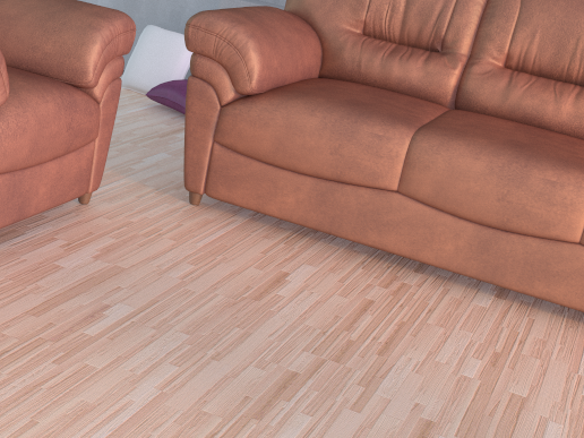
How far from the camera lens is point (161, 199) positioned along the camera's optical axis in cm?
344

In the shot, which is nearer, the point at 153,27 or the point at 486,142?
the point at 486,142

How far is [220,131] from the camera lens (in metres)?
3.31

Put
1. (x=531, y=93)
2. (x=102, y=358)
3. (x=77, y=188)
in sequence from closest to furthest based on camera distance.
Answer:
(x=102, y=358) < (x=77, y=188) < (x=531, y=93)

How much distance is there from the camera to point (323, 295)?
2890mm

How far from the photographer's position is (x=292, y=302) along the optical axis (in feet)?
9.17

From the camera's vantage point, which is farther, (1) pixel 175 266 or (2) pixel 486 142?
(2) pixel 486 142

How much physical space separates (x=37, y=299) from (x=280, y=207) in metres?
1.05

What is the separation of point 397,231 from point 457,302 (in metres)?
0.30

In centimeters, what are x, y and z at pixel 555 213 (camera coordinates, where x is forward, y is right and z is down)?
(300, 77, -2)

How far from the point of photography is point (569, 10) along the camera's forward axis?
3580mm

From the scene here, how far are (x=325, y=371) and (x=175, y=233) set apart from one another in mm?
902

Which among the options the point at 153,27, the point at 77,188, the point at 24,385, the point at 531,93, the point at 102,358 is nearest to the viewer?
the point at 24,385

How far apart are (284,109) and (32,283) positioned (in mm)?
1067

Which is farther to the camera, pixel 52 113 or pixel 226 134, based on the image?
pixel 226 134

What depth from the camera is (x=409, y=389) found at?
2425 millimetres

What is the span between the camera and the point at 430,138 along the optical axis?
3118 millimetres

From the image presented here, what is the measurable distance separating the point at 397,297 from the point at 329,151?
1.70 ft

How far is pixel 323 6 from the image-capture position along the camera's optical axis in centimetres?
383

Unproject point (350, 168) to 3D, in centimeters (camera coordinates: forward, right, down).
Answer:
(318, 18, -16)

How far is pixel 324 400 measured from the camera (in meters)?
2.28

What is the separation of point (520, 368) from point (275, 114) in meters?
1.12

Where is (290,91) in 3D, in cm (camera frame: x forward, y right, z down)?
(336, -1, -42)
